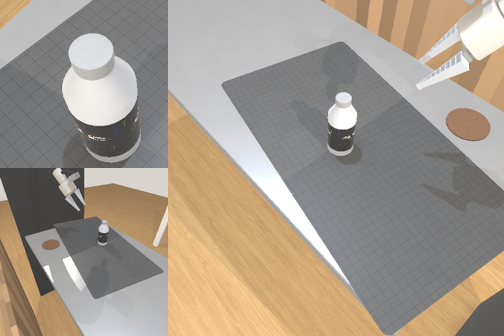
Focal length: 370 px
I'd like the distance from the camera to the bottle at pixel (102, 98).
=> ~0.261 m
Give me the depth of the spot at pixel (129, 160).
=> ~0.348 m
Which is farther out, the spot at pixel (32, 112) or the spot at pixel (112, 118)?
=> The spot at pixel (32, 112)
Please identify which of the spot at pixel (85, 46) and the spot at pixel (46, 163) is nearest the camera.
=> The spot at pixel (85, 46)
